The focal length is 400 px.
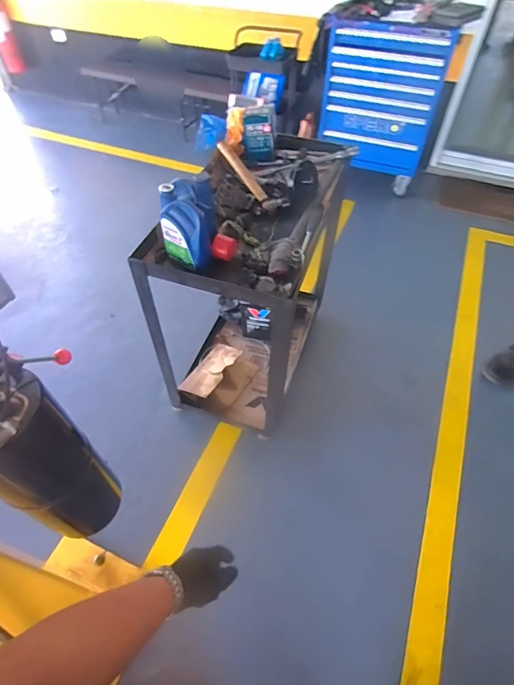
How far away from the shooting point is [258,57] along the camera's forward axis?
7.718ft

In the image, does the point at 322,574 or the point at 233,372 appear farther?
the point at 233,372

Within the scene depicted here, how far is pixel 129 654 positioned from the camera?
44.8cm

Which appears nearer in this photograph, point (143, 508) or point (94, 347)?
point (143, 508)

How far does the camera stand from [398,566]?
138.6 cm

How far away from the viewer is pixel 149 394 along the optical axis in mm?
1737

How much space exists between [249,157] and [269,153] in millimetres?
75

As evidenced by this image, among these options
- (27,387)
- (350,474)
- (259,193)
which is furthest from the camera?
(350,474)

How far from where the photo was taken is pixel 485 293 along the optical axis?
232.7cm

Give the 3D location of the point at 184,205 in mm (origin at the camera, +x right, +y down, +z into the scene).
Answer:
(-174, -331, 952)

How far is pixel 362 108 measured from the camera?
2.404 metres

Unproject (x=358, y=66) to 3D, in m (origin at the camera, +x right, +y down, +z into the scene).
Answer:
(0.586, -1.593, 2.283)

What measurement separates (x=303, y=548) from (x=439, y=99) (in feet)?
8.320

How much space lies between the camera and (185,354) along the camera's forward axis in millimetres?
1816

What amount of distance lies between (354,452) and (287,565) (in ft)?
1.720

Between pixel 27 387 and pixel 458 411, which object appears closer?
pixel 27 387

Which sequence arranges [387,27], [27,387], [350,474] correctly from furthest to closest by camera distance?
[387,27] → [350,474] → [27,387]

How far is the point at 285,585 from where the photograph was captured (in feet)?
4.988

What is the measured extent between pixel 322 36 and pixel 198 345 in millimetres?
1940

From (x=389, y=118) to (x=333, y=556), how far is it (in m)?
2.411

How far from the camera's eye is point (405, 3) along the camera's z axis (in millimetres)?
2148

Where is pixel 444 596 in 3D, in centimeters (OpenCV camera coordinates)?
(60.3, 81.5, 126.8)

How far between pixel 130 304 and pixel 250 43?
5.608 feet
